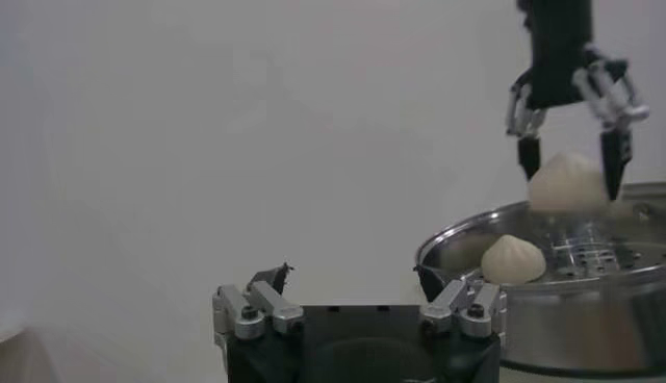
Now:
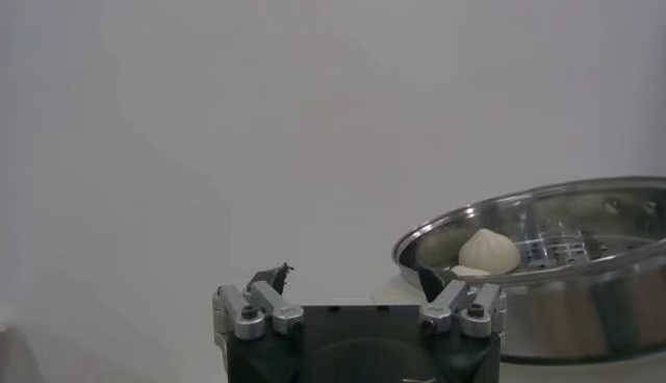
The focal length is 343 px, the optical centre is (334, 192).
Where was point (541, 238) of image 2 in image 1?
[568, 245]
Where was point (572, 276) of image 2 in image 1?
[609, 286]
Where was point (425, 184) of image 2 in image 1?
[444, 188]
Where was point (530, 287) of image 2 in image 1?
[561, 297]
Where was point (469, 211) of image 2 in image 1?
[494, 216]
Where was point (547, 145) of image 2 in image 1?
[571, 148]
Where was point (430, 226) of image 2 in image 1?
[452, 230]
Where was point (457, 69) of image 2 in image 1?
[478, 71]
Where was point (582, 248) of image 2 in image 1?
[611, 255]
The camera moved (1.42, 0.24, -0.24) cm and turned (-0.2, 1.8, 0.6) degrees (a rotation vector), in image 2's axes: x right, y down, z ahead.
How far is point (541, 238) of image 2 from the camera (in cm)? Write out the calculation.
In image 1: (568, 245)
Lens distortion: small
Corrected for the turn = (568, 245) rotated by (0.2, -1.8, -0.6) degrees = (553, 240)
Disparity in x = 553 − 541 = 12 px
Pixels from centre = 553 − 334 = 219 px
Depth = (focal length × move right − pixels from centre × move ahead) ÷ disparity = (343 × 1.42 − 219 × (-0.24)) ÷ 12 = (487.06 − (-52.56)) ÷ 12 = 539.62 ÷ 12 = 45.0 cm
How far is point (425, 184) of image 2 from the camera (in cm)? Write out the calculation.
In image 1: (444, 188)
Lens distortion: small
Corrected for the turn = (444, 188) rotated by (0.2, -1.8, -0.6) degrees = (432, 186)
Disparity in x = 432 − 425 = 7 px, too small to triangulate
Depth by eye ≈ 66.6 cm
